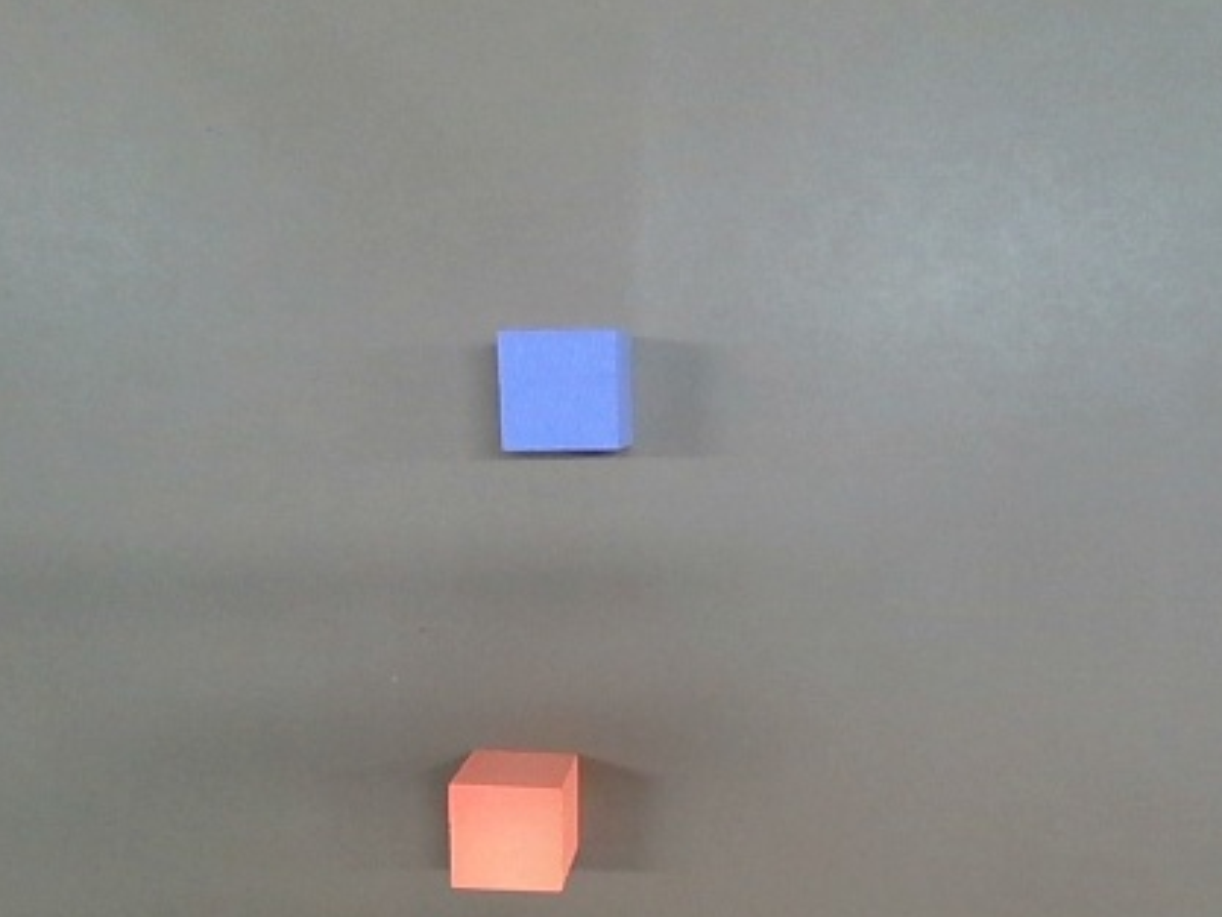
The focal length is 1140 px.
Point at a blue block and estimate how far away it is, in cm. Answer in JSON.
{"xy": [567, 382], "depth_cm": 56.6}
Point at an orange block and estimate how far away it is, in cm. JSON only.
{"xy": [514, 798], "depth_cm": 61.8}
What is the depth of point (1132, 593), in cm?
63.9
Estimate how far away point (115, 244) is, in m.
0.618
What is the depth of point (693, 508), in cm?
63.8
